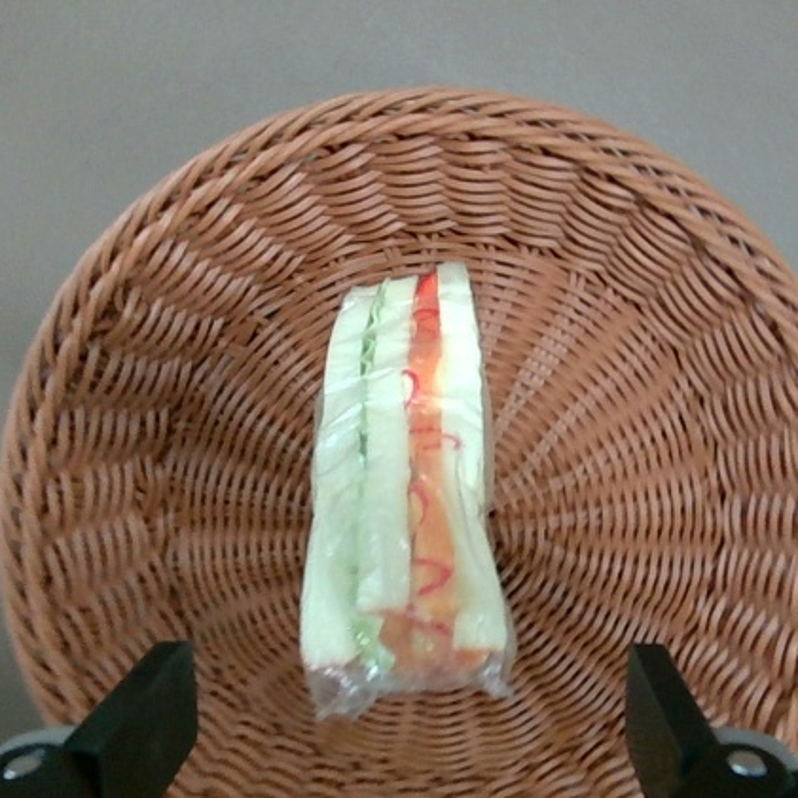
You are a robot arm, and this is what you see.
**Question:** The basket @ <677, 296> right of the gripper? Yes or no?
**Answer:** yes

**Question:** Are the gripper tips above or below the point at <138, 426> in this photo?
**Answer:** below

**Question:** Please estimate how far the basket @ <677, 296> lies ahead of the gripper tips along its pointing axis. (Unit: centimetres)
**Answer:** 11.3 cm

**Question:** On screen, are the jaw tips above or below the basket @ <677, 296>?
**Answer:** below

